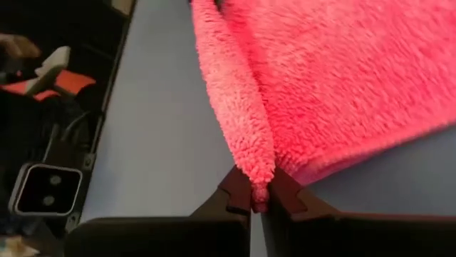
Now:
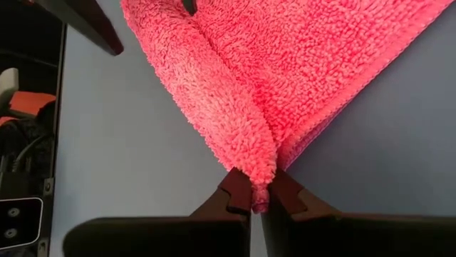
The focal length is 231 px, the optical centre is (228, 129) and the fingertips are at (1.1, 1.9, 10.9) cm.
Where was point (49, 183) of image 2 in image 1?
[90, 159]
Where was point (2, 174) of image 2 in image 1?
[51, 140]
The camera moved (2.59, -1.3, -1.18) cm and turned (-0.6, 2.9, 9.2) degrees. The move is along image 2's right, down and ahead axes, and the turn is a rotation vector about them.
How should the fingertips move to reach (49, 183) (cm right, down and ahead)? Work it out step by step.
Match in image 1: (90, 159)
Lens distortion: too large to triangulate
Depth by eye ≈ 24.3 cm
Right of the camera ≈ -19.0 cm
Down from the camera ≈ 5.8 cm
From the fingertips = (right, down, depth) - fingertips = (-19.0, 5.8, 24.3) - (1.1, 1.9, 10.9) = (-20.1, 3.9, 13.4) cm
Would closing now pinch that exact spot? no
